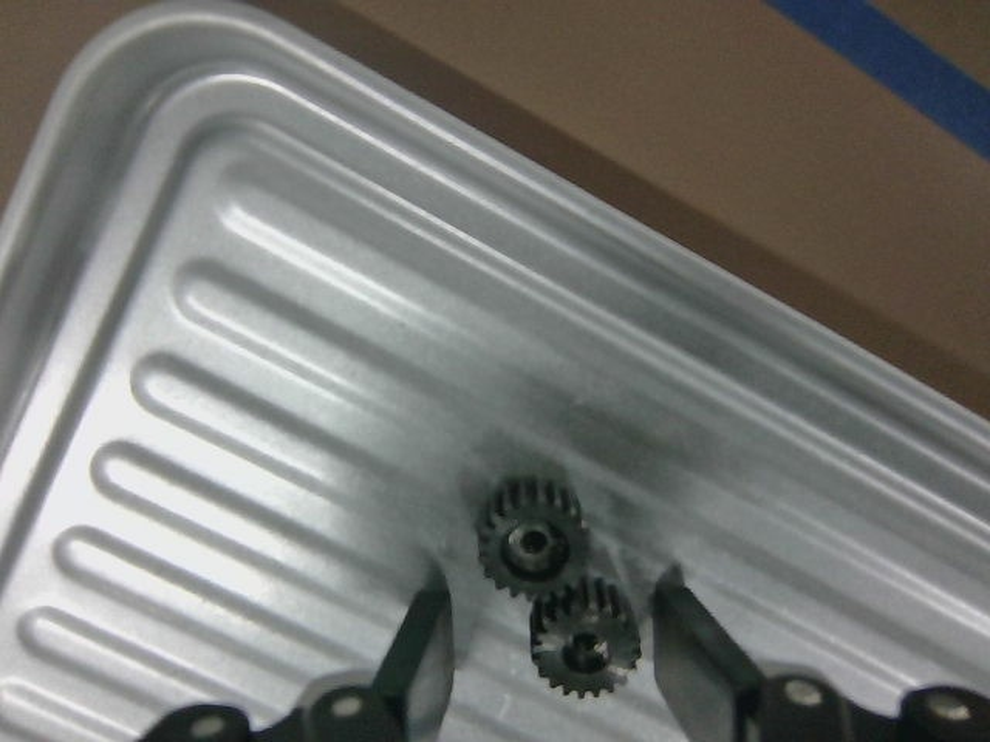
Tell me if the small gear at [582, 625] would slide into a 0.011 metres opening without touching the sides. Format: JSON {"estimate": false}
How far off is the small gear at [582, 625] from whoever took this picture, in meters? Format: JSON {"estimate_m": 0.137}
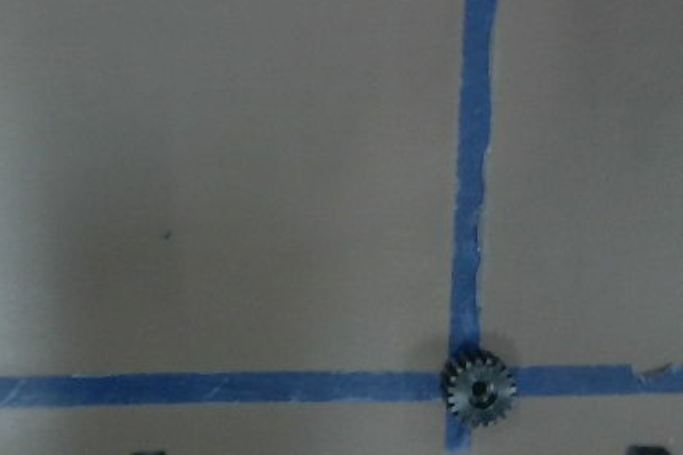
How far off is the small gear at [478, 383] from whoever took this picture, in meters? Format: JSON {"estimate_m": 0.242}
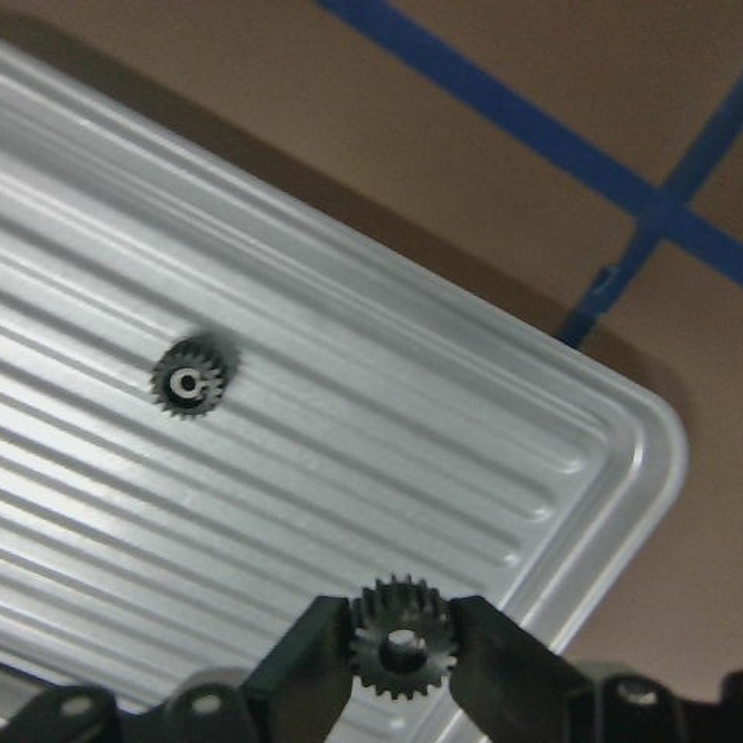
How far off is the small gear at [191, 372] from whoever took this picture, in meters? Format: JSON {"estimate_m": 0.211}
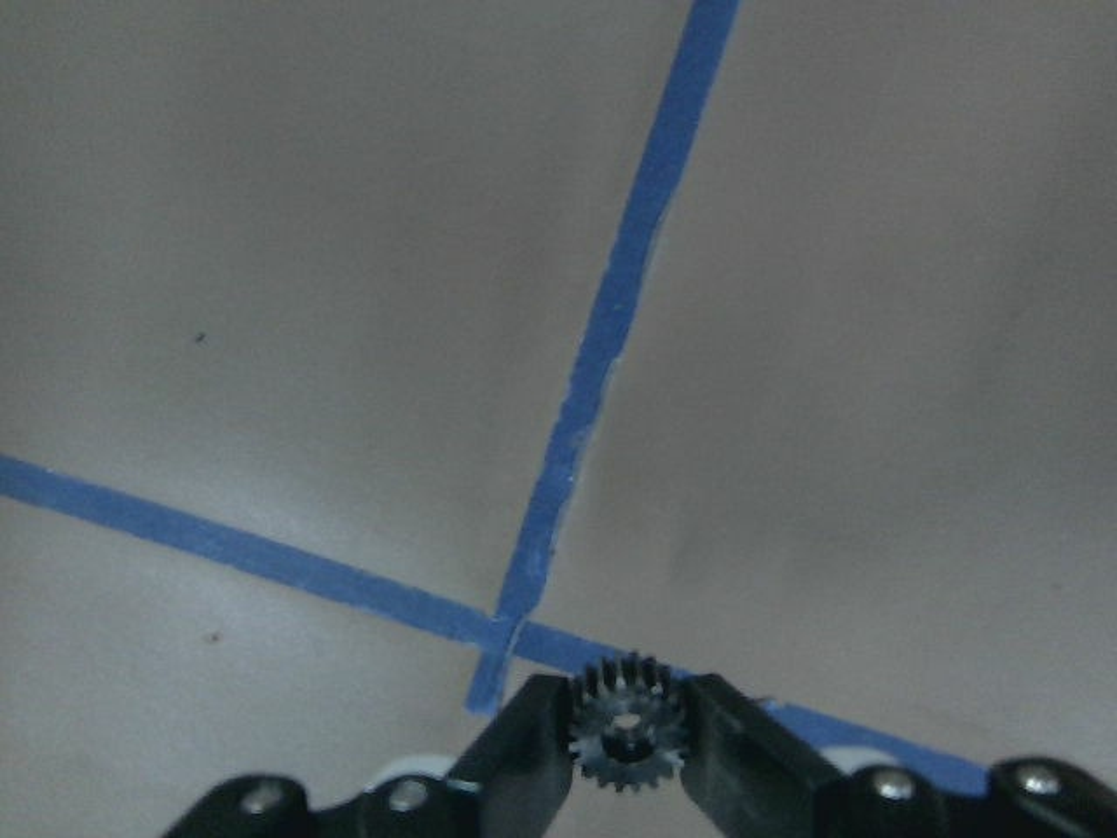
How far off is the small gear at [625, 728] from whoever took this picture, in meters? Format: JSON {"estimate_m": 0.145}
